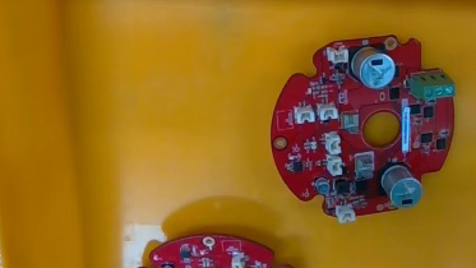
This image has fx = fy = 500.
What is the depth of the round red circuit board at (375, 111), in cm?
24.0
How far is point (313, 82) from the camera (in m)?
0.234
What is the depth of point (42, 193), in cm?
23.5
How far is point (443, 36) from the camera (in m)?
0.238
